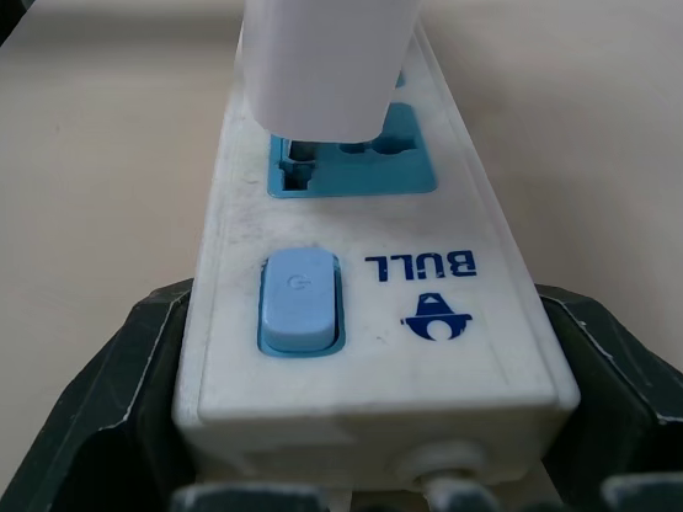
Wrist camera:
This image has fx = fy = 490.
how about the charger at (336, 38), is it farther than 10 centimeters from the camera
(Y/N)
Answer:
N.
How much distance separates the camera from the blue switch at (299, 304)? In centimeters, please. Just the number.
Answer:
6.9
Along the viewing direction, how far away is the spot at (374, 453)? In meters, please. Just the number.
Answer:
0.069
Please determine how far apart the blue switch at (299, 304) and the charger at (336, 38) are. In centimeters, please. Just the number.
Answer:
3.6
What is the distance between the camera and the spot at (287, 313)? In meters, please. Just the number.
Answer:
0.068
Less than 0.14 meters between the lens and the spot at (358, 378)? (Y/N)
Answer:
Y.
